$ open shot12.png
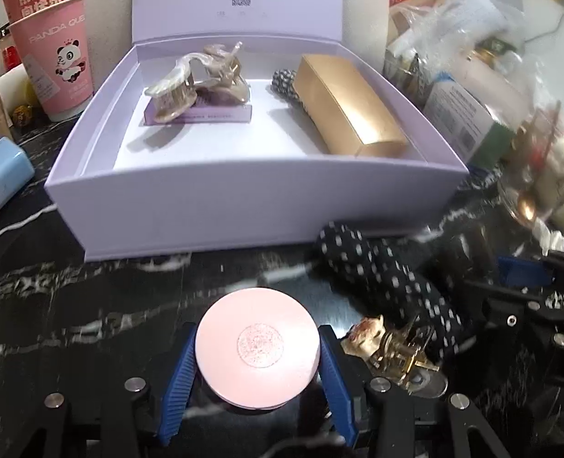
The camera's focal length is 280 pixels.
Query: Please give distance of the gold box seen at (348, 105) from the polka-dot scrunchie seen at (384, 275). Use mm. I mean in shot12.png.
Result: 120 mm
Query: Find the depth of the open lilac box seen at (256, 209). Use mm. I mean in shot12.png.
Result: 133 mm
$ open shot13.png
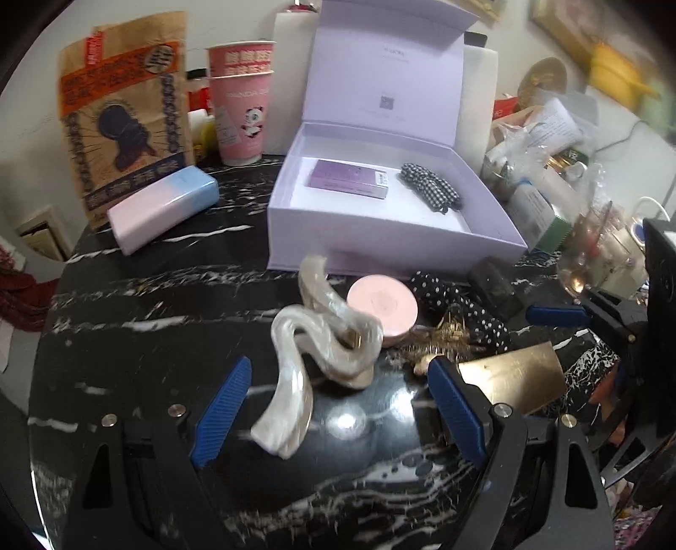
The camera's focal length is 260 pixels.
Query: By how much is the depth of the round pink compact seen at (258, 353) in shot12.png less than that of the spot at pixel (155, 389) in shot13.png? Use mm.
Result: 32 mm
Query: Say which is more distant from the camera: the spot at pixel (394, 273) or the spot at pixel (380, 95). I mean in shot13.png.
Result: The spot at pixel (380, 95)
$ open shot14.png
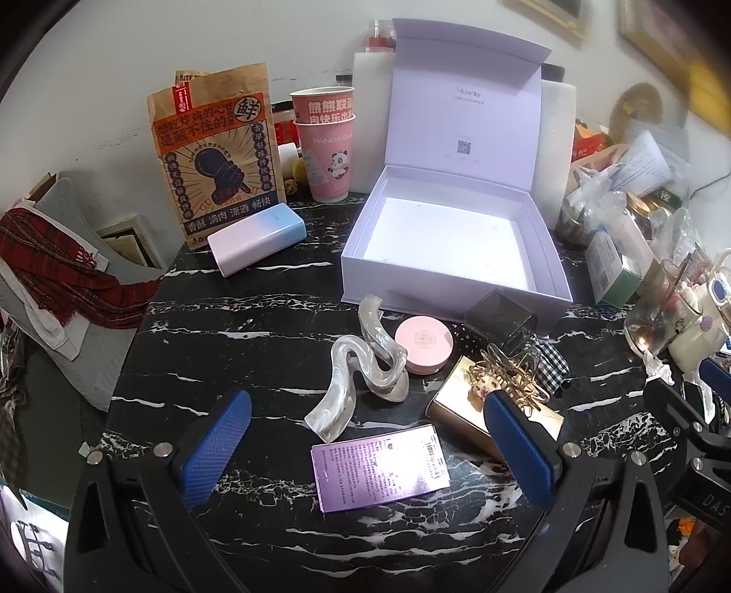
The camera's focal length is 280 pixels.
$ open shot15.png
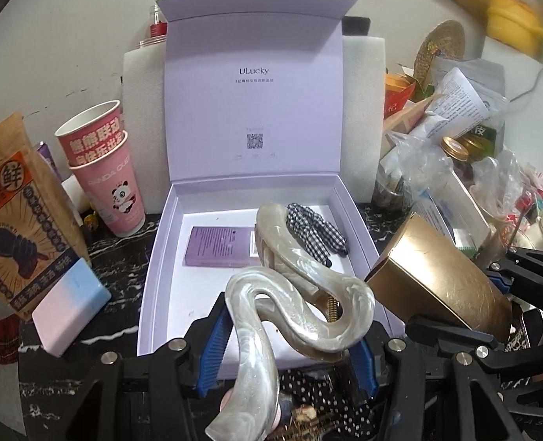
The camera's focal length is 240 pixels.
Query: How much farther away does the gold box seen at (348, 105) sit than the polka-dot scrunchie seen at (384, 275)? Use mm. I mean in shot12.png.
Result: 52 mm
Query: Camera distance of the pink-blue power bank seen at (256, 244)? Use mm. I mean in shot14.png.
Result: 307 mm
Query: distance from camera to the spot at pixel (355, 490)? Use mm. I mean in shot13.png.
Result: 114 mm
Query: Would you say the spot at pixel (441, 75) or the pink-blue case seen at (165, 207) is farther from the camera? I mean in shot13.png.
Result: The spot at pixel (441, 75)
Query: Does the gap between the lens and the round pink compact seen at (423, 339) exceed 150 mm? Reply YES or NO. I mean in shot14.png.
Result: YES
